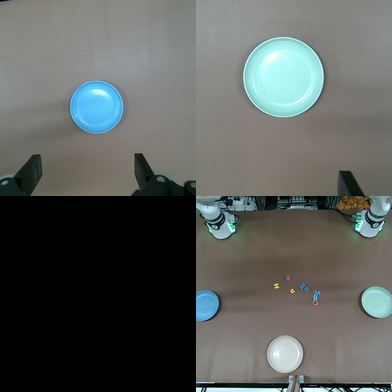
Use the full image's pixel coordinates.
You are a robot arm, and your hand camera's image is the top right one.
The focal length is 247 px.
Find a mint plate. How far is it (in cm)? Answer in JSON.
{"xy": [282, 77], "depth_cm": 63.0}
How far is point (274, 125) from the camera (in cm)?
65.5
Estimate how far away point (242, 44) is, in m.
0.627
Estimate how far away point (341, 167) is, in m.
0.663
